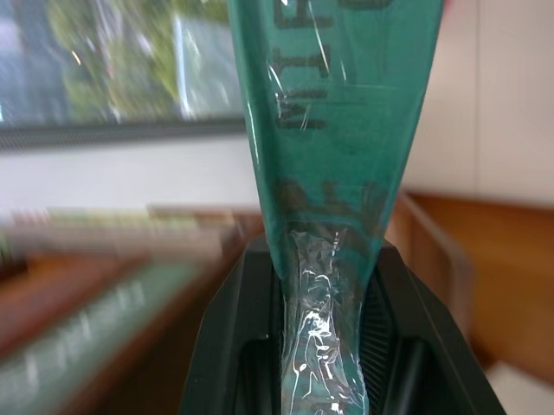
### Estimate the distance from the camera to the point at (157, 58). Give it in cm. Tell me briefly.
79 cm or so.

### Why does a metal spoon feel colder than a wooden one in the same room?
Metal conducts heat away from your hand faster than wood does.

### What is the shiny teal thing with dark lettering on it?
It is a piece of teal plastic packaging with a clear, crinkled part.

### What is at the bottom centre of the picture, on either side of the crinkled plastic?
Your black gripper fingers

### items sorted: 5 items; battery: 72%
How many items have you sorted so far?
5 items

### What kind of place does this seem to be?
It seems to be an indoor room with a window that looks out on greenery.

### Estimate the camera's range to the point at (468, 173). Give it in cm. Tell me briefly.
Close to 33 cm.

